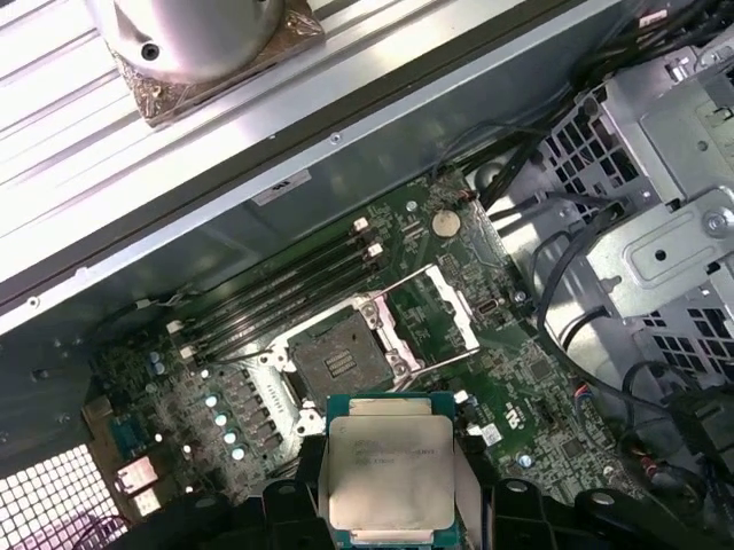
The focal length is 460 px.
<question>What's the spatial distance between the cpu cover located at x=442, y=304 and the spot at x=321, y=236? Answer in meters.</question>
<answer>Somewhere around 0.099m.</answer>
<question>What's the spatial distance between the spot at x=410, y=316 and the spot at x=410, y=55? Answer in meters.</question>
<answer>Somewhere around 0.207m.</answer>
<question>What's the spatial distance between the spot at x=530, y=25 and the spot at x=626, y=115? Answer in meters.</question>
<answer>Somewhere around 0.104m.</answer>
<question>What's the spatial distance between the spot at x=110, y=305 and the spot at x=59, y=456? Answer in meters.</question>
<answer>Somewhere around 0.094m.</answer>
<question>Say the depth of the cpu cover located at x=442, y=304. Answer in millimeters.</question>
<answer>Roughly 325mm from the viewpoint.</answer>
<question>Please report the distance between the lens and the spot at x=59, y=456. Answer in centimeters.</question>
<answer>Roughly 26.3cm.</answer>
